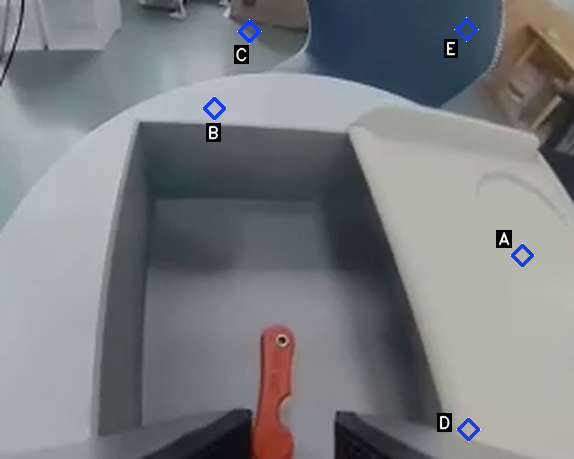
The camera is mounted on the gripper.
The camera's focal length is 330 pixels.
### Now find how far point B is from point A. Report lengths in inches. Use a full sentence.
From point A to point B it is 9.6 in.

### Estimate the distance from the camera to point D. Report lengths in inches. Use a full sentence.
The distance between the lens and point D is 3.6 in.

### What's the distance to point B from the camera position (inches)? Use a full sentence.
Point B has a depth from the camera of 10.3 in.

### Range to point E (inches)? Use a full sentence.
The depth at point E is 22.3 in.

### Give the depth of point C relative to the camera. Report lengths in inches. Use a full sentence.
The camera sees point C at a depth of 67.0 in.

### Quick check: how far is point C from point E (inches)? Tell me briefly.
Straight-line distance, point C to point E: 57.1 in.

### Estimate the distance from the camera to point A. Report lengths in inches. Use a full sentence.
As far as I can tell, point A is 5.4 in from the camera.

